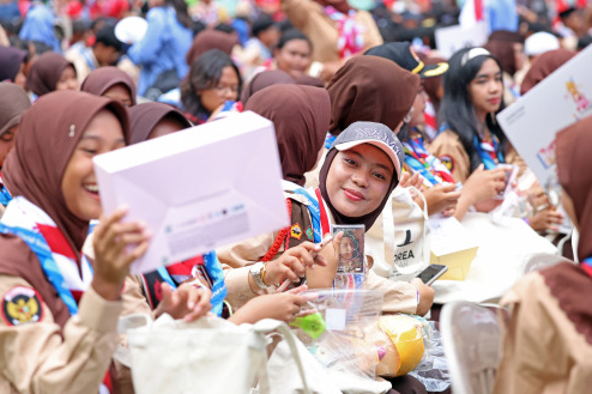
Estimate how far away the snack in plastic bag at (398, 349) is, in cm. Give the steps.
Opposite edges: (401, 314), (401, 375)
Actual span ≈ 21.9 cm
Span in pixels = 375 − 314 = 61 px
Focal length ≈ 880 px
Depth = focal length × actual span / span in pixels = 880 × 21.9 / 61 = 315.9 cm
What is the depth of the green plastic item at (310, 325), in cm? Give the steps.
Opposite edges: (296, 317), (322, 334)
Actual span ≈ 9.3 cm
Span in pixels = √((322 − 296)² + (334 − 317)²) = 31 px
Depth = focal length × actual span / span in pixels = 880 × 9.3 / 31 = 264.0 cm
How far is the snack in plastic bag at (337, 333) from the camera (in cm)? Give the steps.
Opposite edges: (341, 289), (341, 371)
Actual span ≈ 26.5 cm
Span in pixels = 371 − 289 = 82 px
Depth = focal length × actual span / span in pixels = 880 × 26.5 / 82 = 284.4 cm
